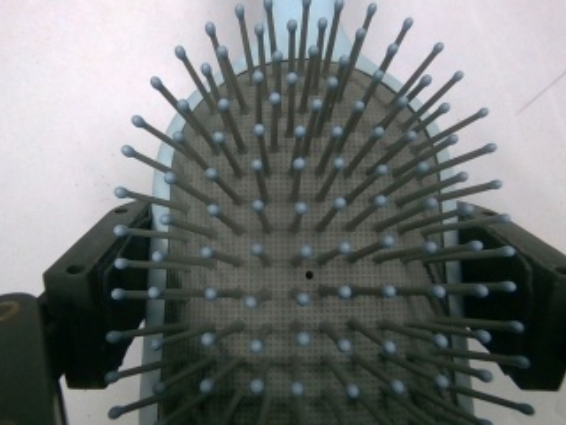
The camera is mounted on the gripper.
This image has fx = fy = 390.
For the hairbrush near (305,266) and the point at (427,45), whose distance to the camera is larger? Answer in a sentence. Looking at the hairbrush near (305,266) and the point at (427,45), the one further back is the point at (427,45).
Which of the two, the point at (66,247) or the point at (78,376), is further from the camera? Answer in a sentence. For the point at (66,247) versus the point at (78,376), the deeper object is the point at (66,247).
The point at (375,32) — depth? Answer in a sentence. The point at (375,32) appears at a camera distance of 14.4 cm.
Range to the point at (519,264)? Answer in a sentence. Judging by eye, the point at (519,264) is 7.5 cm from the camera.
